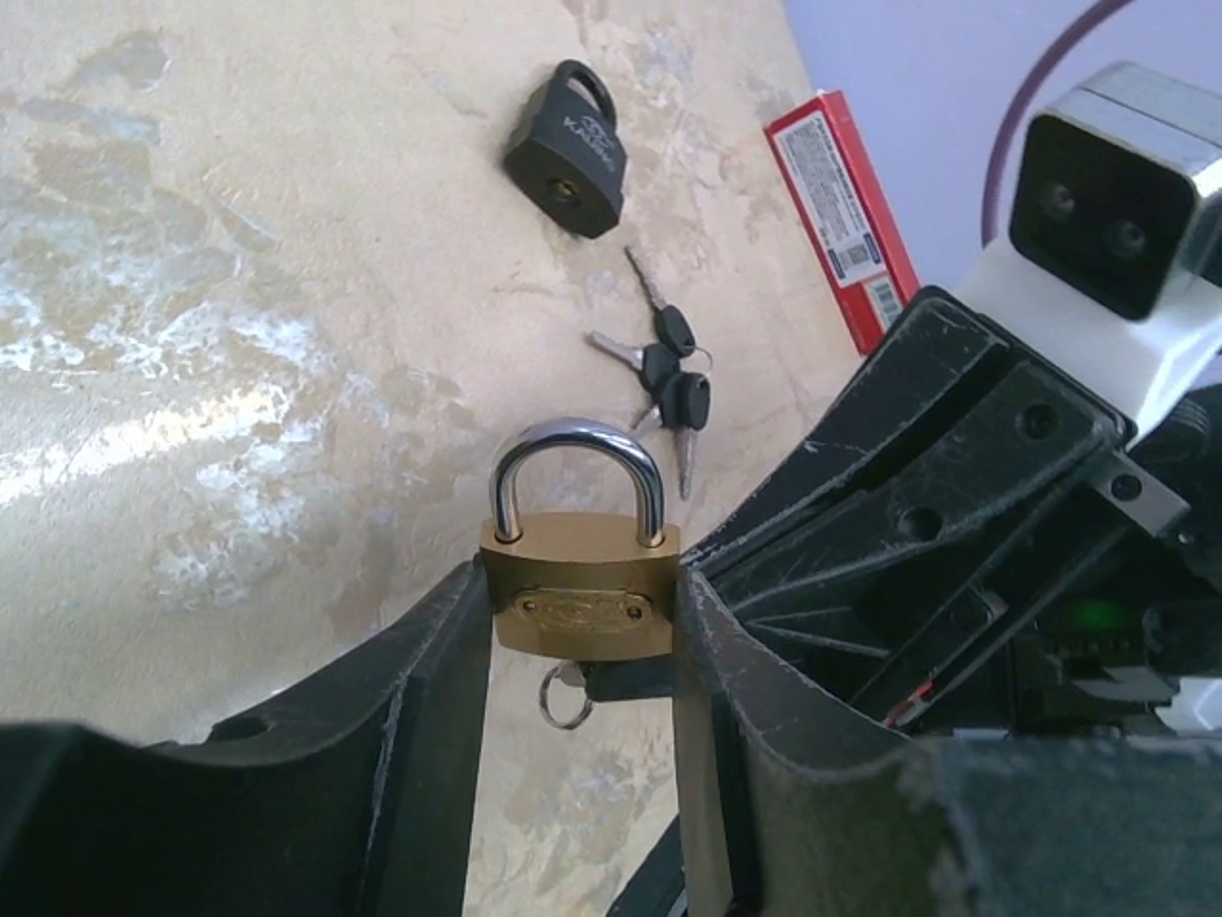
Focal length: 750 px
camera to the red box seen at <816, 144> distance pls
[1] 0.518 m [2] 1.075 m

1

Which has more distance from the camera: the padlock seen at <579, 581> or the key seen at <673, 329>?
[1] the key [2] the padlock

1

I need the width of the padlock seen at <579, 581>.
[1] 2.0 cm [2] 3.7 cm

2

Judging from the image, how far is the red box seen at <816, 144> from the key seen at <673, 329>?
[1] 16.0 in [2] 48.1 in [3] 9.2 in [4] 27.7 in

3

